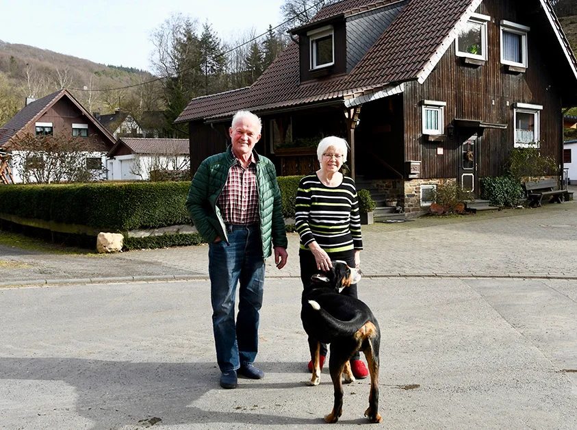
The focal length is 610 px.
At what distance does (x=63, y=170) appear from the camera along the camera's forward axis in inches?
805

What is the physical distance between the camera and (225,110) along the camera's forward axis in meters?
26.6

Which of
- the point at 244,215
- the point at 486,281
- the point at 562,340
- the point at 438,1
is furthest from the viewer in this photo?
the point at 438,1

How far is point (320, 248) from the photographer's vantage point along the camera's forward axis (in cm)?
471

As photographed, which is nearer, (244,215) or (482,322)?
(244,215)

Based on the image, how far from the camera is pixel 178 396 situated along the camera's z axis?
4.49m

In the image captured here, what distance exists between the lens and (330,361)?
3961mm

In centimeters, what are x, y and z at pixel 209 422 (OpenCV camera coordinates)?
(-51, 136, 398)

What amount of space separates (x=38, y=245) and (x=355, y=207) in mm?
11792

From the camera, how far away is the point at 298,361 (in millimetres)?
5305

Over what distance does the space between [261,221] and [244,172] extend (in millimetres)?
419

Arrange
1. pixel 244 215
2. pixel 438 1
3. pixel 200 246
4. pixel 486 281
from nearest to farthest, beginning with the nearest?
1. pixel 244 215
2. pixel 486 281
3. pixel 200 246
4. pixel 438 1

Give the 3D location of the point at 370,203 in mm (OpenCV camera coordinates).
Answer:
(2292, -315, 16969)

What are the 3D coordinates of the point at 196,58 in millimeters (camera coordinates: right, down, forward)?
(-9411, -16048, 62406)

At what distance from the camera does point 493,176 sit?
21938 millimetres

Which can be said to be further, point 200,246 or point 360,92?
point 360,92

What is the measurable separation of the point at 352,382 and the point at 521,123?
69.7ft

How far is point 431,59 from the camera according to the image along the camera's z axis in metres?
18.4

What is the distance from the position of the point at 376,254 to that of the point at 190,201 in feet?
24.8

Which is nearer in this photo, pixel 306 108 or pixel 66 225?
pixel 66 225

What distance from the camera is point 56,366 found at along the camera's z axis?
5.20m

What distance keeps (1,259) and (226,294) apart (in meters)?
8.73

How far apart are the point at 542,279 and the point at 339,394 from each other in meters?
6.20
